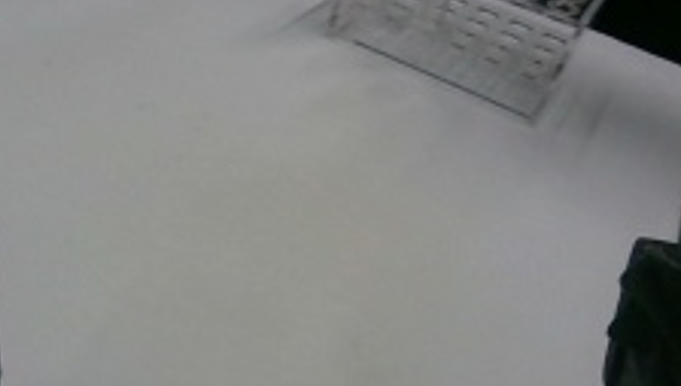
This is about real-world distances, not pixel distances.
Prompt: Measure point (545, 189) to point (71, 205), straight line.
Response: roughly 10.3 in

Prompt: I'd like the distance from the camera to point (59, 107).
Response: roughly 13.7 in

Prompt: What is the distance between the camera and point (71, 205)?
Response: roughly 11.6 in

Prompt: Estimate, in the real 3D scene, the distance from point (357, 50) to point (408, 162).
Response: roughly 4.9 in

Prompt: Has point (408, 162) got more than 30 in of space between it and the camera? (yes/no)
Response: no

Prompt: Of point (551, 281) and point (357, 50), which is a longer way from the camera?
Response: point (357, 50)

Prompt: How far back from the lens is point (545, 189)?
Response: roughly 15.7 in

Prompt: Can you tell how far point (585, 238) is from the camera?
Response: roughly 14.6 in

